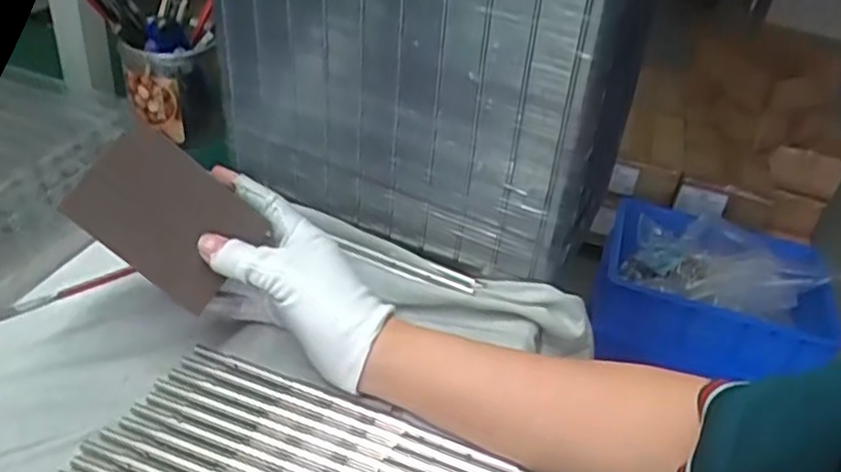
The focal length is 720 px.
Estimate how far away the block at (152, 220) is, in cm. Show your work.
Endpoints: (88, 170), (224, 283)
True size ≈ 10.0 cm
Apparent size = √((224 - 88)² + (283 - 170)²) = 177 px
Depth = focal length · true size / apparent size = 720 · 10.0 / 177 = 40.7 cm
